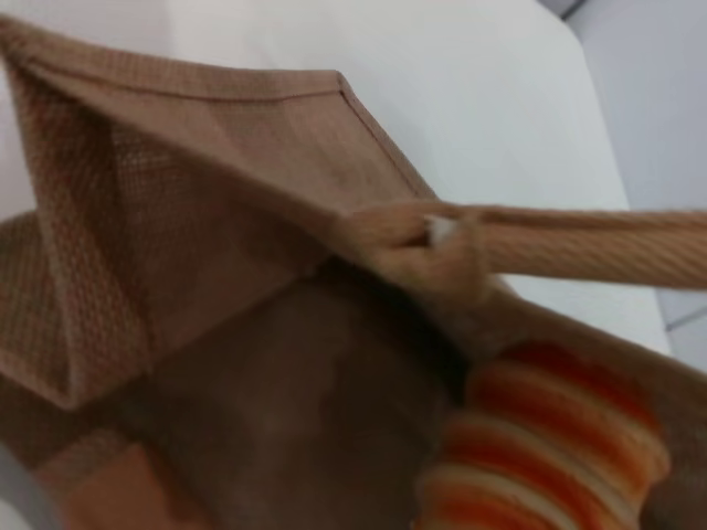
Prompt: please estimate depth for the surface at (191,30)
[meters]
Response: 0.332 meters

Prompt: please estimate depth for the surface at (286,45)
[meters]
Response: 0.372 meters

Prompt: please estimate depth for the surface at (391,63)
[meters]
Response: 0.431 meters

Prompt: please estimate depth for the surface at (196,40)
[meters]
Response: 0.330 meters

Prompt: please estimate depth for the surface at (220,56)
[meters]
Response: 0.335 meters

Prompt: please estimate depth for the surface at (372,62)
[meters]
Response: 0.418 meters

